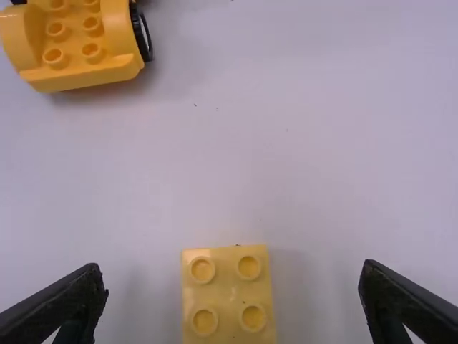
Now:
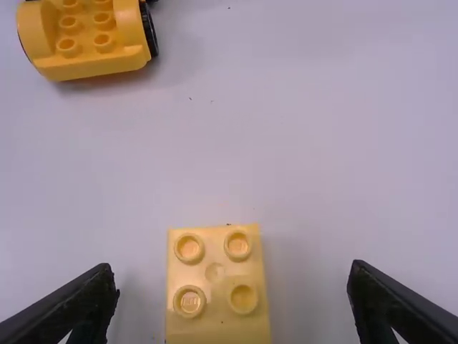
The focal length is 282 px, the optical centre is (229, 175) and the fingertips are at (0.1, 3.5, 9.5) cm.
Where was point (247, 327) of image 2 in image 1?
[257, 341]
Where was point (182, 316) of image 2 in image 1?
[198, 335]
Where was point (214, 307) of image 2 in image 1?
[227, 326]
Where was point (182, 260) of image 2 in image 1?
[196, 282]
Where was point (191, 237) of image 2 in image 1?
[204, 260]
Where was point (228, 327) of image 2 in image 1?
[239, 342]
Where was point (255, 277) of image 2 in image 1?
[265, 298]
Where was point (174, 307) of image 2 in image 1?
[190, 327]
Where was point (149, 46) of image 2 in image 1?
[141, 53]
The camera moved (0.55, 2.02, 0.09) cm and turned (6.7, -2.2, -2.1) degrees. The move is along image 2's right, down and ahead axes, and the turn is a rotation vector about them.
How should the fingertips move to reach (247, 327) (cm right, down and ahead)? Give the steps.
Same point in image 1: (257, 341)
Lens distortion: small
Corrected for the turn = (257, 341) rotated by (-6.7, 2.2, 2.1) degrees = (263, 391)
Shift in y = 391 - 327 = 64 px
Pixels from centre = 391 - 175 = 216 px
Depth = (focal length * move down - pixels from centre * move ahead) / shift = (282 * 2.02 - 216 * 0.09) / 64 = (569.64 - 19.44) / 64 = 550.2 / 64 = 8.6 cm
Right of the camera = (x - centre x) * depth / focal length = (247 - 229) * 8.6 / 282 = 0.5 cm
Down from the camera = (y - centre y) * depth / focal length = (327 - 175) * 8.6 / 282 = 4.6 cm
Offset = (right, down, depth) - fingertips = (0.5, 4.6, 8.6) - (0.1, 3.5, 9.5) = (0.4, 1.1, -0.9) cm
Between the fingers? yes
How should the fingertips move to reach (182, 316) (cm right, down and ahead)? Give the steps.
Same point in image 1: (198, 335)
Lens distortion: small
Corrected for the turn = (198, 335) rotated by (-6.7, 2.2, 2.1) degrees = (200, 380)
Shift in y = 380 - 316 = 64 px
Pixels from centre = 380 - 175 = 205 px
Depth = (focal length * move down - pixels from centre * move ahead) / shift = (282 * 2.02 - 205 * 0.09) / 64 = (569.64 - 18.45) / 64 = 551.19 / 64 = 8.6 cm
Right of the camera = (x - centre x) * depth / focal length = (182 - 229) * 8.6 / 282 = -1.4 cm
Down from the camera = (y - centre y) * depth / focal length = (316 - 175) * 8.6 / 282 = 4.3 cm
Offset = (right, down, depth) - fingertips = (-1.4, 4.3, 8.6) - (0.1, 3.5, 9.5) = (-1.5, 0.8, -0.9) cm
Between the fingers? yes
